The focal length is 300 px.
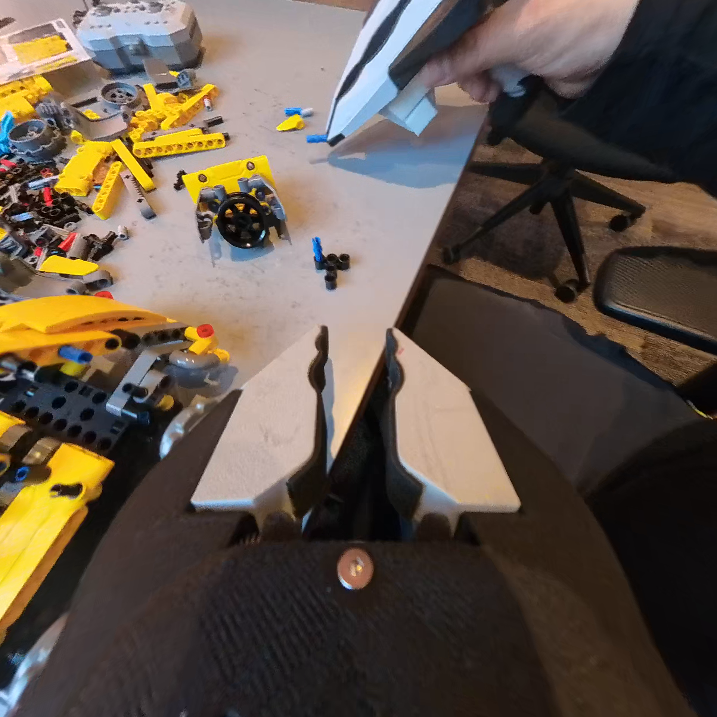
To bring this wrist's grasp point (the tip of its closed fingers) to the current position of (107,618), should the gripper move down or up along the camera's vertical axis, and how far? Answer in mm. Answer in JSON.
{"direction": "down", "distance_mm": 56}

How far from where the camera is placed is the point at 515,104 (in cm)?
23.3

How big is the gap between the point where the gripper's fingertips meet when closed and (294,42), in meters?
0.378

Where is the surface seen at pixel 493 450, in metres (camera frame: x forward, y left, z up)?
(0.075, -0.033, -0.023)

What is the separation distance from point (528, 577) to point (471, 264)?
1.110m

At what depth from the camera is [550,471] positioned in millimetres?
70

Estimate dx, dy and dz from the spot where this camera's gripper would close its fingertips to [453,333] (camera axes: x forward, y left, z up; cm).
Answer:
(13.3, -9.0, 0.9)

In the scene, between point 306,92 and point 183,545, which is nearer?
point 183,545

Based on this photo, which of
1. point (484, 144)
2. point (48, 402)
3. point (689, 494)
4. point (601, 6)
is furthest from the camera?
point (484, 144)

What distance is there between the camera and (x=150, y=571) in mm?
53

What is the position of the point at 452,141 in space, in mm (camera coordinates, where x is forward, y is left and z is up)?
(253, -79, 182)

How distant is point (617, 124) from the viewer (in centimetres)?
21.0

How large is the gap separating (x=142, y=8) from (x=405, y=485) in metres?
0.470

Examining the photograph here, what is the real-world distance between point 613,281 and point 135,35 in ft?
1.589

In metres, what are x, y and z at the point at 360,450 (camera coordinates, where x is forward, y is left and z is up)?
(0.188, -0.002, -0.057)

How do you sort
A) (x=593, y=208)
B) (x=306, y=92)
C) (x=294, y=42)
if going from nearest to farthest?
1. (x=306, y=92)
2. (x=294, y=42)
3. (x=593, y=208)

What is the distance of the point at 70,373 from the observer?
143 mm

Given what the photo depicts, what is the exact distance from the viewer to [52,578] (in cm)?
11.6

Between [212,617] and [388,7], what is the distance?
0.987ft

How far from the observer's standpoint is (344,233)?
0.215 meters

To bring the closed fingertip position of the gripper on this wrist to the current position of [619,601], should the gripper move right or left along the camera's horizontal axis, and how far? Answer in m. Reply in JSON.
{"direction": "right", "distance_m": 0.043}

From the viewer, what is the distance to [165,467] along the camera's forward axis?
0.070m

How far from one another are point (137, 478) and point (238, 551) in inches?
4.44

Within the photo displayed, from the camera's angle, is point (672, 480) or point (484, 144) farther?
point (484, 144)

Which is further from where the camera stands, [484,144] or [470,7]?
[484,144]

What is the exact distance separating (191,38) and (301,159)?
0.194 metres

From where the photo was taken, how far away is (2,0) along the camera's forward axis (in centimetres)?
39.4
